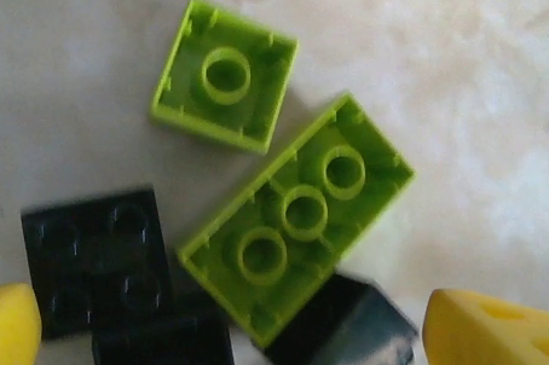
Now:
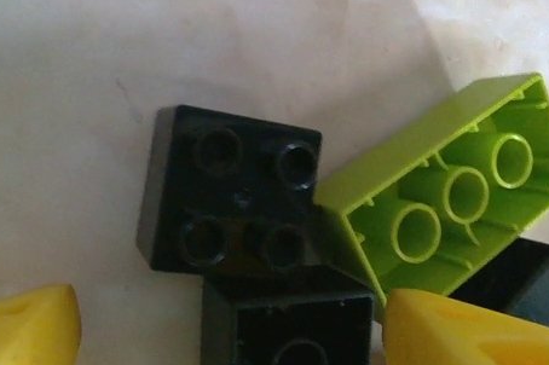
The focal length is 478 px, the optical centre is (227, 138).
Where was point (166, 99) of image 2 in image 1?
[22, 193]
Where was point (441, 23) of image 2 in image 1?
hidden
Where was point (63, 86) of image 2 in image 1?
out of view
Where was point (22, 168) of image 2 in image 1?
out of view
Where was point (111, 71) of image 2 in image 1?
out of view
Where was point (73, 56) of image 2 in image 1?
out of view
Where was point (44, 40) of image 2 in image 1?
out of view
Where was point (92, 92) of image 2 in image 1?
out of view
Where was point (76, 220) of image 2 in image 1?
out of view
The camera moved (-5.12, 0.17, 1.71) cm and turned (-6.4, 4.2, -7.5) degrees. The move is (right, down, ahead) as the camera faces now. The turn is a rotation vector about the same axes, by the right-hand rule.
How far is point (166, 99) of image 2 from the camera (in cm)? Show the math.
In image 1: (22, 193)
Lens distortion: small
Without the rotation = (22, 193) rotated by (6.4, -4.2, 7.5) degrees = (-22, 110)
Disparity in x = -22 - 166 = -188 px
Pixels from centre = -22 - 227 = -249 px
Depth = (focal length · move right - pixels from centre · move ahead) / disparity = (478 · (-5.12) - (-249) · 1.71) / (-188) = (-2447.36 - (-425.79)) / (-188) = -2021.57 / (-188) = 10.8 cm
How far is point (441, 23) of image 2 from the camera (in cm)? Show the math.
In image 1: hidden, so can't triangulate
Depth ≈ 13.1 cm
